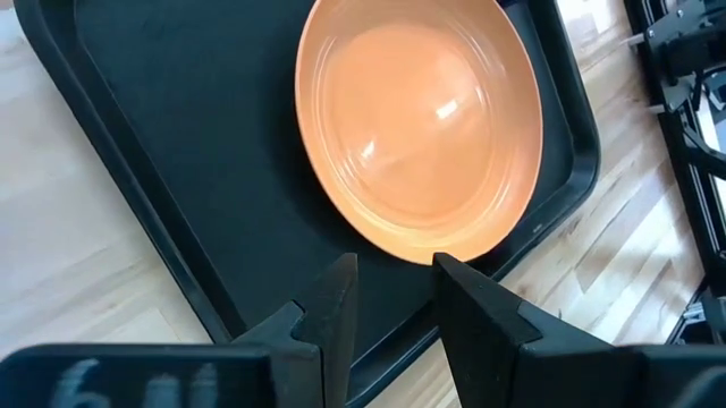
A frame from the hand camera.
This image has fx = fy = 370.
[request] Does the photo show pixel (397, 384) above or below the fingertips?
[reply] Below.
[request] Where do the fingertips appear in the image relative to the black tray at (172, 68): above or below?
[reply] Below.
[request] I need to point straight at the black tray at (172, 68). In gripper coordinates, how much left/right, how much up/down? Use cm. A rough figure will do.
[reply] Left 13 centimetres / up 6 centimetres.
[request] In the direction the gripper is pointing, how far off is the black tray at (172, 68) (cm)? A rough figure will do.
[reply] Roughly 15 centimetres.
